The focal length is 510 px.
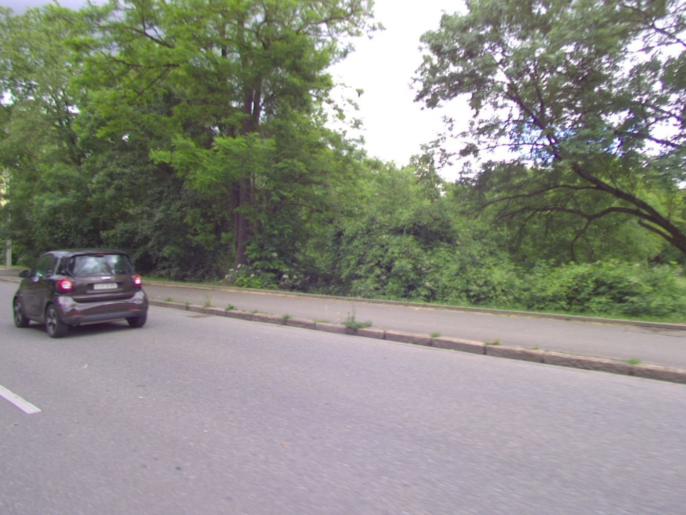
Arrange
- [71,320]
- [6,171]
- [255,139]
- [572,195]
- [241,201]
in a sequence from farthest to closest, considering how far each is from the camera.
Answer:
[6,171]
[572,195]
[241,201]
[255,139]
[71,320]

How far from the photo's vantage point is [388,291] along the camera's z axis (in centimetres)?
1261

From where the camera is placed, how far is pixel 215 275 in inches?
823

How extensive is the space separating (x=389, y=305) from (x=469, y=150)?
1155 cm

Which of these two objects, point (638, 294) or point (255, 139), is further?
point (255, 139)

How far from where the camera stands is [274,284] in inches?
635

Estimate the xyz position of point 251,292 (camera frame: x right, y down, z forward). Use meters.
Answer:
(-2.68, 0.98, 15.15)

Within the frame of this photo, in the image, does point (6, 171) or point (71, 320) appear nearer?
point (71, 320)

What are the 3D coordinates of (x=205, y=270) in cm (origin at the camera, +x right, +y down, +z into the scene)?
(-546, 50, 2061)

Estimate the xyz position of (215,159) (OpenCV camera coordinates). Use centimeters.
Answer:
(-379, -282, 1527)

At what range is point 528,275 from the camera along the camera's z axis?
11.4 m

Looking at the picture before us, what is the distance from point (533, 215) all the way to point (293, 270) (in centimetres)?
1278

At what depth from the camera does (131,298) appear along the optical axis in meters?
8.59

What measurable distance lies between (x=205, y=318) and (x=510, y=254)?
797cm

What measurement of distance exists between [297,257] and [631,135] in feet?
39.3

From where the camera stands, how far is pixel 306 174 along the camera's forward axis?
16737 millimetres

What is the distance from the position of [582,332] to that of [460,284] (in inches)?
165

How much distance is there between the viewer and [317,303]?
12126mm

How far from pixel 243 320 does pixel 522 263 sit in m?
6.17

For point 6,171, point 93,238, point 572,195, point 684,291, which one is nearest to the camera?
point 684,291

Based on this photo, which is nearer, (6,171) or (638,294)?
(638,294)

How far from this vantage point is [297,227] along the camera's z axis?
55.4ft

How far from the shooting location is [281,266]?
16.1 m
